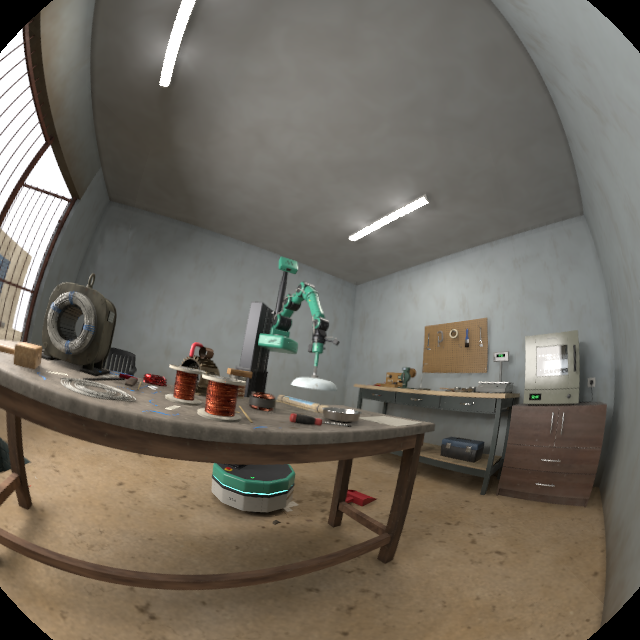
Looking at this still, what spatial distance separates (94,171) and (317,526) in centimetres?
385.4

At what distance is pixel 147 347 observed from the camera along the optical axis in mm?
2633

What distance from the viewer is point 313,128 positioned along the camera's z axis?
1561mm

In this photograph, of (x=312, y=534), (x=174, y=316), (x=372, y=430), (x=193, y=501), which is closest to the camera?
(x=372, y=430)

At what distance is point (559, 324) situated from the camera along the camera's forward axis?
1.668 meters

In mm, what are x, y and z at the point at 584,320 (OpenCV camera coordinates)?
(2507, 5, 1429)

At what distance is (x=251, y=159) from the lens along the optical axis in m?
1.934

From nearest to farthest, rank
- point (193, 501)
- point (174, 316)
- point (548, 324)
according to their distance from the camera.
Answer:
point (193, 501) < point (548, 324) < point (174, 316)

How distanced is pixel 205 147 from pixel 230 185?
22.61 inches

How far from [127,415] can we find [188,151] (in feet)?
7.958

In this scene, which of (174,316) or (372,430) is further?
(174,316)

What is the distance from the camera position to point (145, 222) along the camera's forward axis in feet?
8.915

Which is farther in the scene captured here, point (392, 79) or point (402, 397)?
point (402, 397)

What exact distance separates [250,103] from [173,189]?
1572mm

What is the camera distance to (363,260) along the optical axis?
144.19 inches

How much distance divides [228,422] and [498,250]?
10.475ft

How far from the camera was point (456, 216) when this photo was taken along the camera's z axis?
227.0 centimetres

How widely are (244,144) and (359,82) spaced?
111.9cm

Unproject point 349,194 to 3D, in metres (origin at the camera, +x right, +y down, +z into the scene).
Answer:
(0.297, -1.265, 2.307)

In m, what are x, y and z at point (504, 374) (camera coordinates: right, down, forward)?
(1.933, 0.571, 2.098)

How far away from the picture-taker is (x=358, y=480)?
1941mm

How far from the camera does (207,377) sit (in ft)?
1.933

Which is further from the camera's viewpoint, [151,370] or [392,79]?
[151,370]
